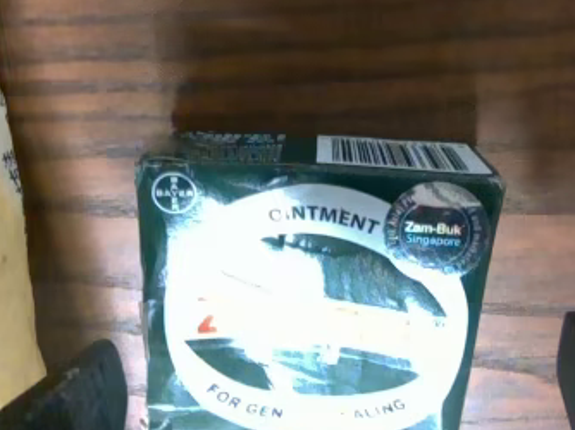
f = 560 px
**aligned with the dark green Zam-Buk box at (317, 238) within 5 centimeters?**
Yes.

